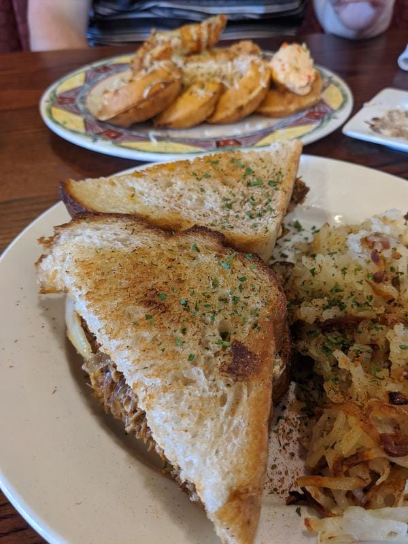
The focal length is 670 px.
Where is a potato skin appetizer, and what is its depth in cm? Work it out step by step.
Pixel: (207, 81)
Opposite edges: (95, 92), (317, 73)
Apparent span = √((317 - 95)² + (92 - 73)²) = 223 px
True span ≈ 18.2 cm
Distance from the camera = focal length · true span / apparent span = 670 · 18.2 / 223 = 54.7 cm
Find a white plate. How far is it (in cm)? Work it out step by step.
Pixel: (170, 141)
Opposite edges: (42, 114), (341, 122)
Apparent span = √((341 - 42)² + (122 - 114)²) = 299 px
True span ≈ 23.5 cm
Distance from the camera = focal length · true span / apparent span = 670 · 23.5 / 299 = 52.7 cm
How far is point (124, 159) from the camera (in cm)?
49.7
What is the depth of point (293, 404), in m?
0.331
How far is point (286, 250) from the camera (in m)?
0.409
